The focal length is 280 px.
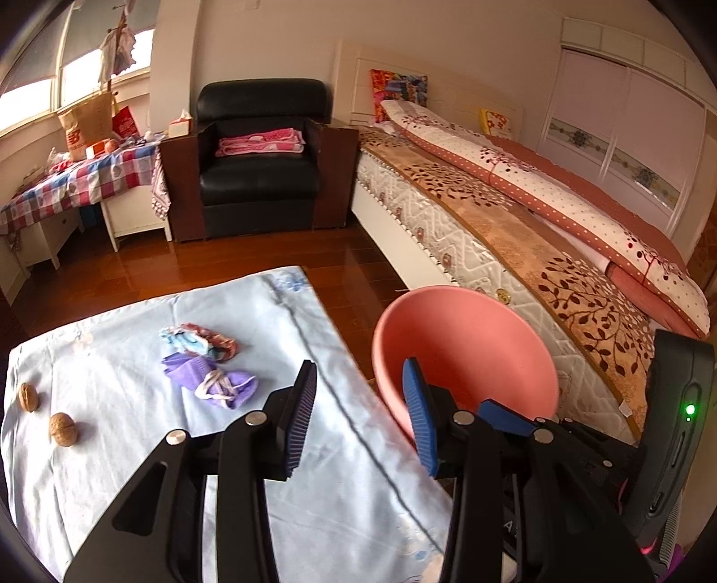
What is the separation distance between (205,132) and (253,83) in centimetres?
55.2

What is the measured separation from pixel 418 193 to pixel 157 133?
154.4 cm

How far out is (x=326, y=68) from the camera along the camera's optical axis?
4.421ft

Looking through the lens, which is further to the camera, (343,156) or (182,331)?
(343,156)

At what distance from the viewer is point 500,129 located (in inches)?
69.04

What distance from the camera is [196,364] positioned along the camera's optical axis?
0.708ft

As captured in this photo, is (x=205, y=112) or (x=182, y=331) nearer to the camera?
(x=182, y=331)

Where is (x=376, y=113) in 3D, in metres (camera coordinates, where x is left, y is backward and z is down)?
(-0.109, -1.477, -1.159)

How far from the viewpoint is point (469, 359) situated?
0.39m

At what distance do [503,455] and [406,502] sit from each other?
0.547 ft

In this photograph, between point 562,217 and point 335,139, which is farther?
point 335,139

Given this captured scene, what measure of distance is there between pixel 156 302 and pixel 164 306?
0.02m

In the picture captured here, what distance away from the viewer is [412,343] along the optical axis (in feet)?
1.22

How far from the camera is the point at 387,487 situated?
0.611 ft

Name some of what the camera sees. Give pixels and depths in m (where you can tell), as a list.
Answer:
- light blue tablecloth [135,426]
- black armchair [260,166]: 1.105 m
- checked cloth [81,180]
- bed [516,233]: 0.598 m
- purple crumpled wad [211,381]: 0.216 m
- pink bucket [466,354]: 0.393 m

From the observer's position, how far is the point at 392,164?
3.129ft

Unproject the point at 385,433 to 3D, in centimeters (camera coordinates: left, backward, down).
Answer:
(-2.3, -22.1, 12.2)

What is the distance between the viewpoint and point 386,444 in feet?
0.70
